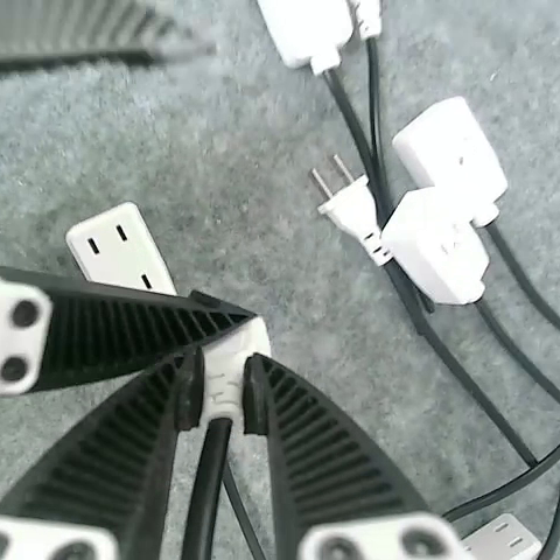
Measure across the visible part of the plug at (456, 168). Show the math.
Actual span ≈ 5.8 cm
Edges: (422, 113), (489, 222)
Span in the image = √((489 − 422)² + (222 − 113)²) = 128 px
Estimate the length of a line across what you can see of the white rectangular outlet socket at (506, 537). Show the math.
Actual span ≈ 3.2 cm
Edges: (468, 537), (536, 537)
Span in the image = 536 − 468 = 68 px
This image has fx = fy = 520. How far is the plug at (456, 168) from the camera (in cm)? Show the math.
Depth = focal length × actual span ÷ span in the image = 520 × 5.8 ÷ 128 = 23.6 cm
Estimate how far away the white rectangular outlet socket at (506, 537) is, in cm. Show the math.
Depth = focal length × actual span ÷ span in the image = 520 × 3.2 ÷ 68 = 24.5 cm
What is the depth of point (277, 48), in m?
0.236
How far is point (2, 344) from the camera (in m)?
0.102
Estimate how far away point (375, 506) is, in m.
0.085
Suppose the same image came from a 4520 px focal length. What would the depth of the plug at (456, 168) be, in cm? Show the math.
Depth = focal length × actual span ÷ span in the image = 4520 × 5.8 ÷ 128 = 204.8 cm
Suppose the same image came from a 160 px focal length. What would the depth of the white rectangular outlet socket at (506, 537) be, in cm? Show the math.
Depth = focal length × actual span ÷ span in the image = 160 × 3.2 ÷ 68 = 7.5 cm
